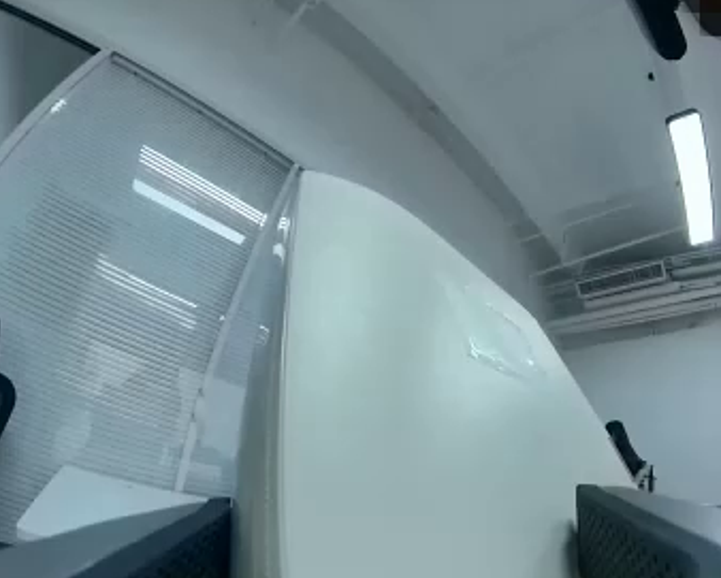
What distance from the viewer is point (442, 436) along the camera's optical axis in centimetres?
10.5

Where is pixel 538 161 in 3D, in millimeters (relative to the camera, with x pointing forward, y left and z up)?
(2280, -1383, 1064)

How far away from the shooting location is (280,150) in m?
1.57

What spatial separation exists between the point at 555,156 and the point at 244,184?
223.9cm

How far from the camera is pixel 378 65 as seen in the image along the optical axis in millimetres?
2110

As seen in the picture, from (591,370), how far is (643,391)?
583mm

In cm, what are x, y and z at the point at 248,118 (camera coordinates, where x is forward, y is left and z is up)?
(151.7, 56.3, 84.9)

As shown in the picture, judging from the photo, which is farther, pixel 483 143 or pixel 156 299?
pixel 483 143

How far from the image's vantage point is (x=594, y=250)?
278.2cm

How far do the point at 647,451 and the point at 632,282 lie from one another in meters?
1.59

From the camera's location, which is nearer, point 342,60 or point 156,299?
point 156,299

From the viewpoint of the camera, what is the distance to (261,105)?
1584 mm

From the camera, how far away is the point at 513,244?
9.819 ft

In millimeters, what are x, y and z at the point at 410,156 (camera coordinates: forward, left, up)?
(2263, -345, 967)

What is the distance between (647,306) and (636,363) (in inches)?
26.65

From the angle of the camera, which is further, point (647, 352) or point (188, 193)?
point (647, 352)

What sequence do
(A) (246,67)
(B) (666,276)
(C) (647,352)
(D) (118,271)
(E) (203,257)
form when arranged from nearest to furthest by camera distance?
(D) (118,271), (E) (203,257), (A) (246,67), (B) (666,276), (C) (647,352)

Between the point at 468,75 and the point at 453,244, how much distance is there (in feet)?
3.90

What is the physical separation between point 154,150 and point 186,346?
0.83 meters

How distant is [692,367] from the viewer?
6.620 ft

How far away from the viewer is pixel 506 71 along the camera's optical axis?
5.988ft

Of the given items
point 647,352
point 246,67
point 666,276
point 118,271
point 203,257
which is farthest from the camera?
point 647,352

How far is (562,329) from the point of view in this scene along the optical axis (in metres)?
2.98
